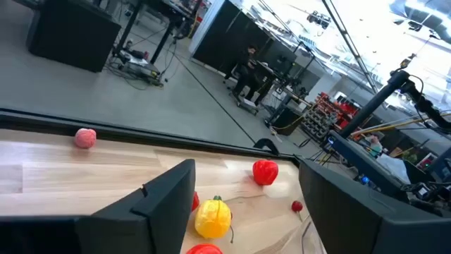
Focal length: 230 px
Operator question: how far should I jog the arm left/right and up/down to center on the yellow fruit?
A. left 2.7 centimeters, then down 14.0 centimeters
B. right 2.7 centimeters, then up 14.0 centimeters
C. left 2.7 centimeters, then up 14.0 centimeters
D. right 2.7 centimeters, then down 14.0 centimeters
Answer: A
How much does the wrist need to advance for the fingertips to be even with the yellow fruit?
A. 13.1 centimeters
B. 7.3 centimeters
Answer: A
